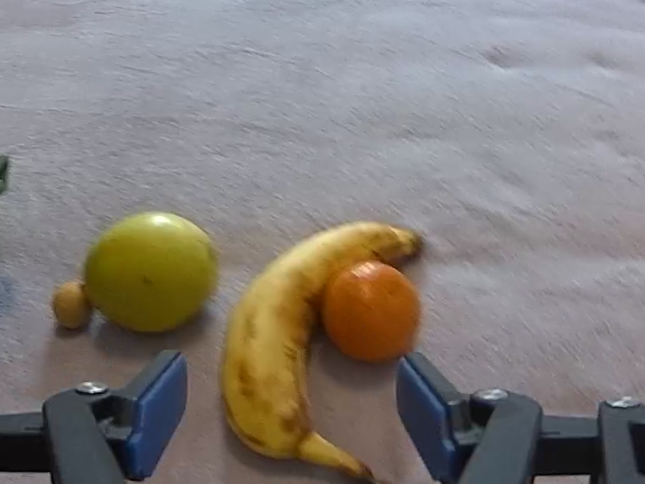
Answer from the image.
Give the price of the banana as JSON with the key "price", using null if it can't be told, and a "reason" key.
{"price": null, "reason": "The photo doesn't show what the banana cost."}
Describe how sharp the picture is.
Slightly soft and blurry
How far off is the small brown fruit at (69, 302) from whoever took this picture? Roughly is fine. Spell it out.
three hundred nine millimetres
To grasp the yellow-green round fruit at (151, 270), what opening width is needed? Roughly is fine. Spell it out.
sixty-four millimetres
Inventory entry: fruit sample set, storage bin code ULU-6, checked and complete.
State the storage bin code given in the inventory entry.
ULU-6
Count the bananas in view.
One banana
